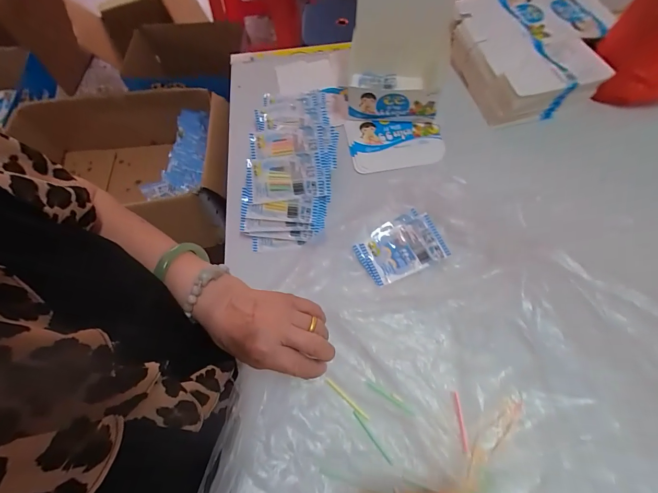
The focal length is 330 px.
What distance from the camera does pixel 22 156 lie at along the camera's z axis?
0.908ft

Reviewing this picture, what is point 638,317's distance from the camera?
1.119ft

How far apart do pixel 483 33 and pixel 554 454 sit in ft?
1.95

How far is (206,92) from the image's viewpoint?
74.3cm

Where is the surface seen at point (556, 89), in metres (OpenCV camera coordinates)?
(0.337, -0.233, 0.489)

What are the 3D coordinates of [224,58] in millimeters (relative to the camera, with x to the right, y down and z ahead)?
(-324, -586, 1027)

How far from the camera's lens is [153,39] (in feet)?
3.38

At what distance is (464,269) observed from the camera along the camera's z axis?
1.375 feet

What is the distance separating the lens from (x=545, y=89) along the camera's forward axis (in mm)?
489

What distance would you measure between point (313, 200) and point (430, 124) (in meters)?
0.25

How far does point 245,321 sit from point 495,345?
283mm

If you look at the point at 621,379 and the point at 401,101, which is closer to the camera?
the point at 621,379

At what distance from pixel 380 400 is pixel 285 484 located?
0.433 ft

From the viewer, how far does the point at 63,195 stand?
0.29m

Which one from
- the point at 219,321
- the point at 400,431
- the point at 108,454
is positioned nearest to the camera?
the point at 108,454

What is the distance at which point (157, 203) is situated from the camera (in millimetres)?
620

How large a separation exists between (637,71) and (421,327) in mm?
545

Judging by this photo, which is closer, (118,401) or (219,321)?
(118,401)

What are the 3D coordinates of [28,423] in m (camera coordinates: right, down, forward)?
(-0.160, 0.094, 0.175)

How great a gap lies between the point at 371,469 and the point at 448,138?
1.661 ft

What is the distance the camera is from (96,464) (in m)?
0.18

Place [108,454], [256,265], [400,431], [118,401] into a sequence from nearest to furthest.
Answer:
[108,454] → [118,401] → [400,431] → [256,265]
